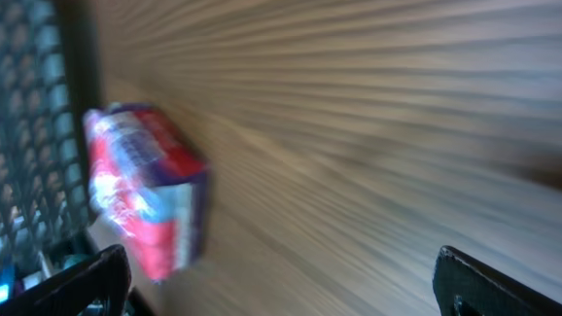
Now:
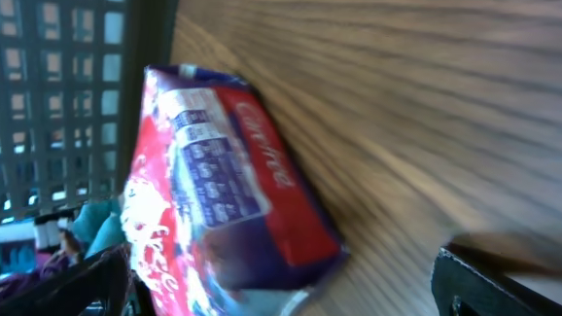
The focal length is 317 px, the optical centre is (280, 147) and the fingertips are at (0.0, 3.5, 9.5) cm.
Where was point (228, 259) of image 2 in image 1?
[148, 177]
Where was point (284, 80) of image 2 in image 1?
[175, 100]
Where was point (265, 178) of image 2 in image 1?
[163, 144]
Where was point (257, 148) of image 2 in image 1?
[158, 132]
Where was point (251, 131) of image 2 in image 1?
[154, 126]
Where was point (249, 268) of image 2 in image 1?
[160, 179]
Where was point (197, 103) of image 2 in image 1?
[122, 118]
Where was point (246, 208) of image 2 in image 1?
[155, 157]
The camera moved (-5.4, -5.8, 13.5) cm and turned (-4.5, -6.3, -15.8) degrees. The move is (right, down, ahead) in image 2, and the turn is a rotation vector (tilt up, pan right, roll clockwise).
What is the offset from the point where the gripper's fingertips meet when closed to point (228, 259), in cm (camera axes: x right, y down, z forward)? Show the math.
In image 1: (148, 177)
Lens distortion: small
With the camera's turn undone = (148, 177) rotated by (4.5, 6.3, 15.8) degrees = (187, 121)
Shift in y = 121 - 259 = -138 px
Pixels from centre = 121 - 147 = -26 px
Depth = (focal length * move down - pixels from centre * move ahead) / shift = (317 * (-5.8) - (-26) * 13.5) / (-138) = (-1838.6 - (-351)) / (-138) = -1487.6 / (-138) = 10.8 cm
Right of the camera = (x - centre x) * depth / focal length = (228 - 280) * 10.8 / 317 = -1.8 cm
Down from the camera = (y - centre y) * depth / focal length = (259 - 147) * 10.8 / 317 = 3.8 cm
From the fingertips = (right, down, depth) - fingertips = (-1.8, 3.8, 10.8) - (0.0, 3.5, 9.5) = (-1.8, 0.3, 1.3) cm
Is that point where the fingertips would close? maybe
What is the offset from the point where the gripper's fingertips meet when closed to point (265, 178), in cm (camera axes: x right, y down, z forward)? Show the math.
In image 1: (163, 144)
Lens distortion: small
With the camera's turn undone = (163, 144) rotated by (4.5, 6.3, 15.8) degrees = (208, 94)
Shift in y = 94 - 178 = -84 px
Pixels from centre = 94 - 147 = -53 px
Depth = (focal length * move down - pixels from centre * move ahead) / shift = (317 * (-5.8) - (-53) * 13.5) / (-84) = (-1838.6 - (-715.5)) / (-84) = -1123.1 / (-84) = 13.4 cm
Right of the camera = (x - centre x) * depth / focal length = (265 - 280) * 13.4 / 317 = -0.6 cm
Down from the camera = (y - centre y) * depth / focal length = (178 - 147) * 13.4 / 317 = 1.3 cm
From the fingertips = (right, down, depth) - fingertips = (-0.6, 1.3, 13.4) - (0.0, 3.5, 9.5) = (-0.6, -2.2, 3.9) cm
Is that point where the fingertips would close? no
